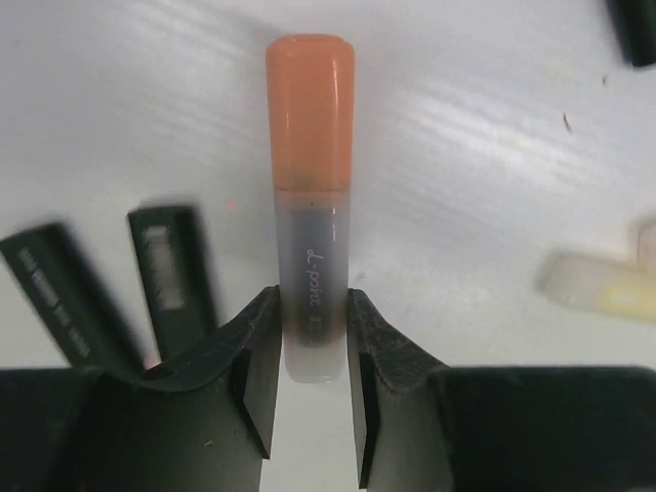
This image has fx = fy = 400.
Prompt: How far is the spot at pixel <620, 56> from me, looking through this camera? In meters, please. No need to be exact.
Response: It's roughly 0.14 m from the lens.

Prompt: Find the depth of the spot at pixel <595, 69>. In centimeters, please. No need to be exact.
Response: It's roughly 14 cm from the lens.

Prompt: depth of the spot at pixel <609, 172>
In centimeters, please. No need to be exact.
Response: It's 16 cm away.

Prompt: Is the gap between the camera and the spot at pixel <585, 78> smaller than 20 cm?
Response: yes

